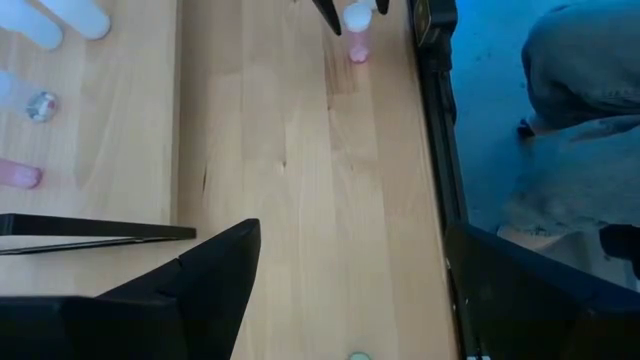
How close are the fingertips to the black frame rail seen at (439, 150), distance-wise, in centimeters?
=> 24.0 cm
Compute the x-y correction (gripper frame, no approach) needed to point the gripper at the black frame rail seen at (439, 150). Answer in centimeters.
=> right 10.4 cm; down 2.3 cm
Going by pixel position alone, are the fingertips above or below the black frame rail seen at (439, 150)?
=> below
